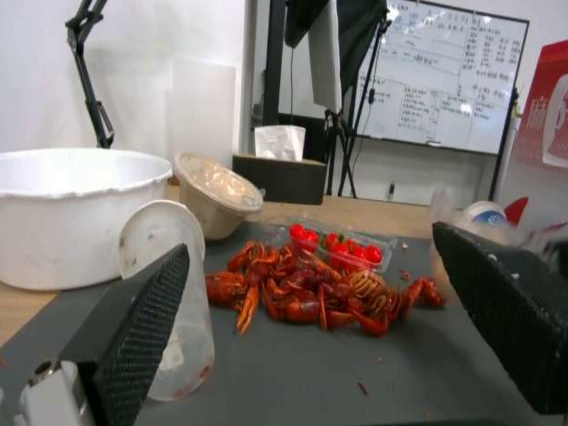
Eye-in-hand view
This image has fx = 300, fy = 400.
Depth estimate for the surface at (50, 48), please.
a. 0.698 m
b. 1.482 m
a.
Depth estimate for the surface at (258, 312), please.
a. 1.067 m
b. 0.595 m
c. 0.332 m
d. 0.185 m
c.
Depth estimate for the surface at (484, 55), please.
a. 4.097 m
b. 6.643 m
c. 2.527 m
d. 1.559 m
c.
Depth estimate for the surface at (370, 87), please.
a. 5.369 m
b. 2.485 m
b.
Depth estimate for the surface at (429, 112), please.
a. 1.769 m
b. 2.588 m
b.
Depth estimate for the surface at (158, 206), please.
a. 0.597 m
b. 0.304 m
b.
